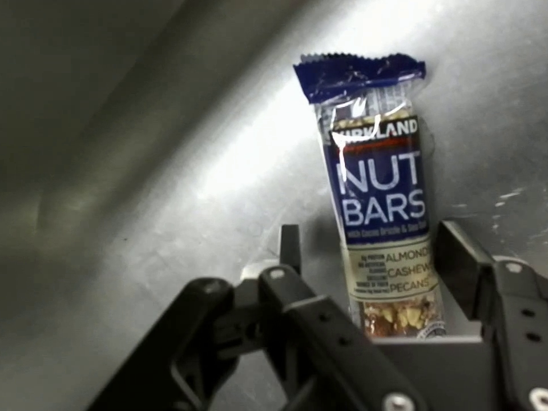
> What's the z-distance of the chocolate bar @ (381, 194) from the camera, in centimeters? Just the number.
15.4
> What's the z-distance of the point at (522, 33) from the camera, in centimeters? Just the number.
14.6
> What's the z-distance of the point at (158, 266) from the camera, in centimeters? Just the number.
20.2
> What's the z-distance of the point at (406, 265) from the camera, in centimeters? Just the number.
15.9
